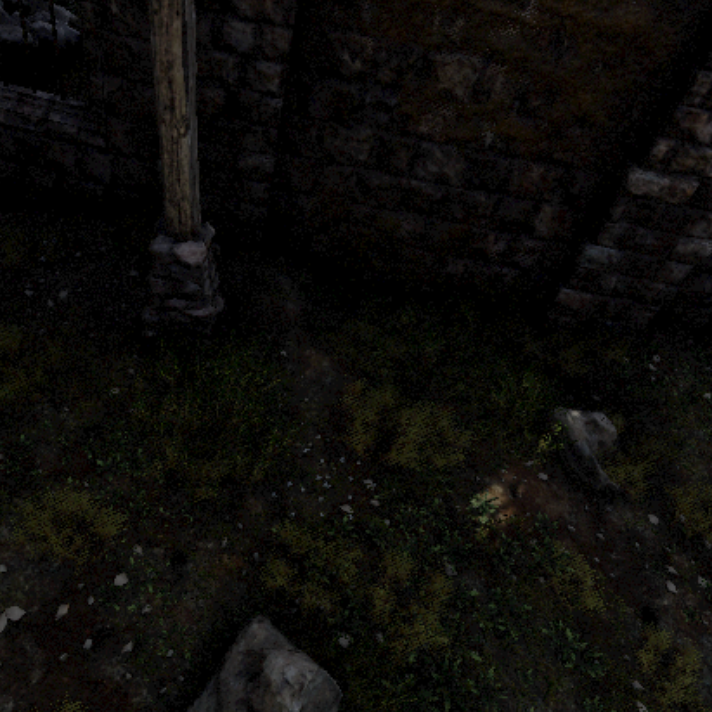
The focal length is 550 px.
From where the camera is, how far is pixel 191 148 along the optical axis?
4.78 metres

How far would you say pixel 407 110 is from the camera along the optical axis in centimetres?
647

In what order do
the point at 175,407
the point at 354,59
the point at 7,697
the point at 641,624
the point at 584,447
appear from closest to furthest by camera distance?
the point at 7,697 → the point at 175,407 → the point at 641,624 → the point at 354,59 → the point at 584,447

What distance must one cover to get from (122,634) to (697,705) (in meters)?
4.85

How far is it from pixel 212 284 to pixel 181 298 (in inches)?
16.0

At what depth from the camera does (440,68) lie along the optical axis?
244 inches

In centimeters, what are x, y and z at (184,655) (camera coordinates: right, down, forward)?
(-133, 230, 405)

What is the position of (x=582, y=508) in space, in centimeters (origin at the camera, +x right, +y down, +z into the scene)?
(242, 168, 645)

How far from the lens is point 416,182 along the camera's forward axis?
23.2 feet

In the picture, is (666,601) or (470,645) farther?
(666,601)

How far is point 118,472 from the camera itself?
4.95m

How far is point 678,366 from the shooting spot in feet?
25.9

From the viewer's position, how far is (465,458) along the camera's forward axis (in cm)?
607

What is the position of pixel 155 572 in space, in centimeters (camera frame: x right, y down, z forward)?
(-170, 182, 442)

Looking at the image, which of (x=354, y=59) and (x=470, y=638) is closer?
(x=470, y=638)

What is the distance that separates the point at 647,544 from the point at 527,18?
5.57m

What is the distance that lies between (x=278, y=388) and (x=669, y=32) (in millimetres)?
5263

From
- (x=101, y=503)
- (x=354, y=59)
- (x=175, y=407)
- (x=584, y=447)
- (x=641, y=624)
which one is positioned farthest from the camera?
(x=584, y=447)

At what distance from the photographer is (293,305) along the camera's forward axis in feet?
22.2

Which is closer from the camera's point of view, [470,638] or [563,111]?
[470,638]

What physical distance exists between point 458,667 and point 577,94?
583 cm

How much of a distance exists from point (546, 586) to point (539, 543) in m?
0.56

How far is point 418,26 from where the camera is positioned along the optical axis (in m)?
5.92
